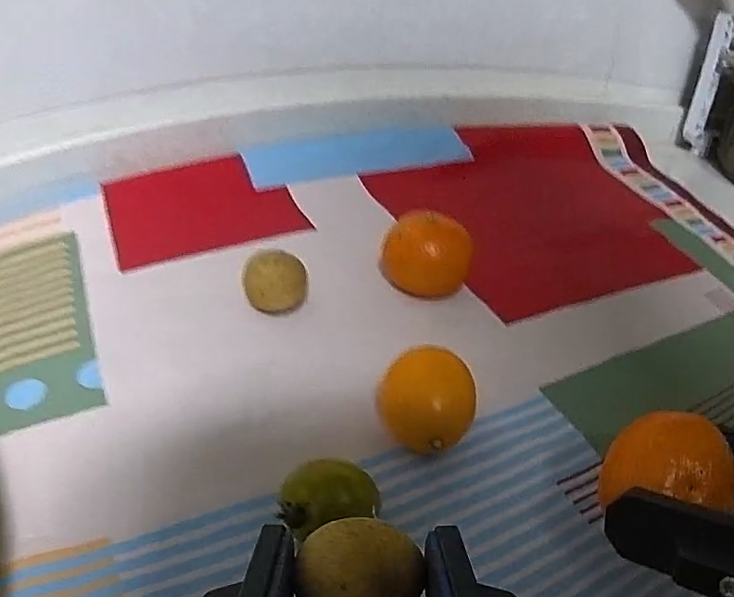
distance between the point at [239, 95] and the point at [31, 238] (cm): 16
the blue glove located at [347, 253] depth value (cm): Can't see any blue glove.
range to the brownish-green fruit located at [359, 577] (cm): 10
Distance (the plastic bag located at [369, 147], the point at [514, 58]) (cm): Not in frame.
depth at the point at [294, 14] (cm): 33
